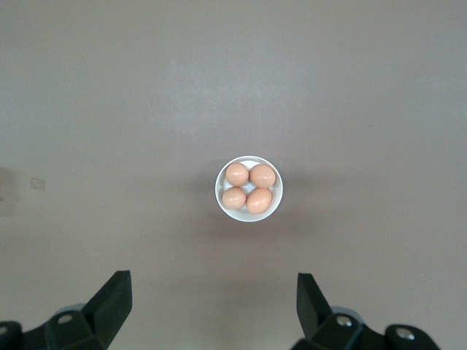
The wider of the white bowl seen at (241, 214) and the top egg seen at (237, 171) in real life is the white bowl.
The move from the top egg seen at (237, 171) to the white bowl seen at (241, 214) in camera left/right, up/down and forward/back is 0.007 m to the right, 0.078 m down and 0.023 m forward.
